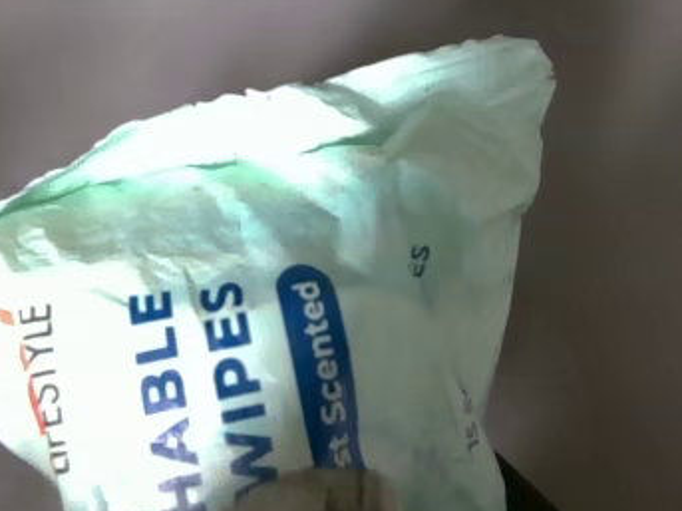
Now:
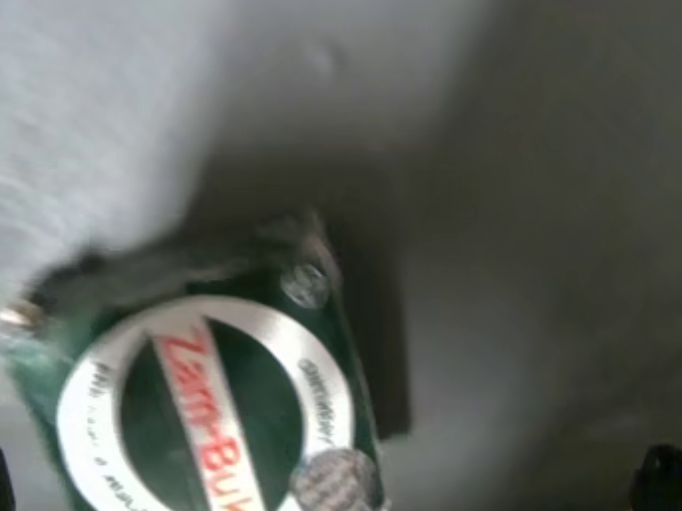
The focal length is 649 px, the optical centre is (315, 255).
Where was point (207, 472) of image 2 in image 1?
out of view
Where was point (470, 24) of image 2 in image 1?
[508, 350]
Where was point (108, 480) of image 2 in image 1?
out of view
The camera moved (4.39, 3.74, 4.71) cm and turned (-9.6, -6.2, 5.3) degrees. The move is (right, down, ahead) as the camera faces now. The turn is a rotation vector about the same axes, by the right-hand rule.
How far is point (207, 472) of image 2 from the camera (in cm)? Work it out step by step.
Same point in image 1: out of view, so can't triangulate
Depth ≈ 12.3 cm
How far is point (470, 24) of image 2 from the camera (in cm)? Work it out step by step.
Same point in image 1: (508, 350)
Lens distortion: small
Without the rotation = (508, 350) rotated by (9.6, 6.2, -5.3) degrees = (589, 220)
Shift in y = 220 - 24 = 196 px
Pixels from centre = 220 - 255 = -35 px
Depth = (focal length * move down - pixels from centre * move ahead) / shift = (649 * 3.74 - (-35) * 4.71) / 196 = (2427.26 - (-164.85)) / 196 = 2592.11 / 196 = 13.2 cm
